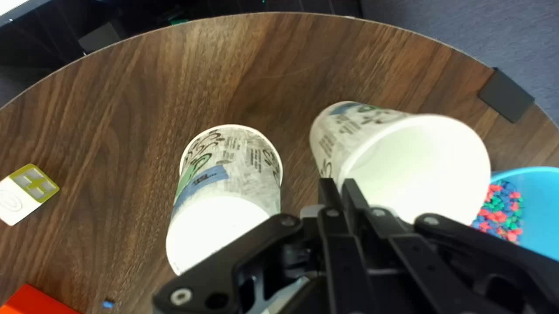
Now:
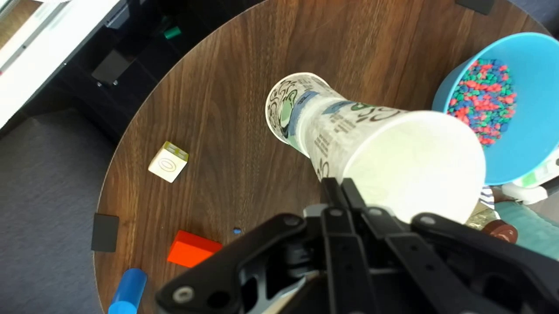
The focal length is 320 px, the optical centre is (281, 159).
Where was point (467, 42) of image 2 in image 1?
hidden
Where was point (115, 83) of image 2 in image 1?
hidden
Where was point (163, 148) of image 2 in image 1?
[11, 176]
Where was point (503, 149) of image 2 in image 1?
hidden
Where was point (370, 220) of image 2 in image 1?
on the gripper
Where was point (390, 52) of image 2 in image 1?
hidden
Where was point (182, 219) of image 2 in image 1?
[32, 270]
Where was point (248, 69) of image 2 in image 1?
[173, 101]
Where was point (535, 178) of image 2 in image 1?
out of view
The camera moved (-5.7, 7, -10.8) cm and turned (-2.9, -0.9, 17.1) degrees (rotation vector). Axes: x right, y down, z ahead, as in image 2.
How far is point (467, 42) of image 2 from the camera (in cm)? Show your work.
Same point in image 1: hidden, so can't triangulate
Estimated depth ≈ 41.0 cm
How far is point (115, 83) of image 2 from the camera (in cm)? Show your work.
Same point in image 1: hidden, so can't triangulate
Estimated depth ≈ 128.5 cm
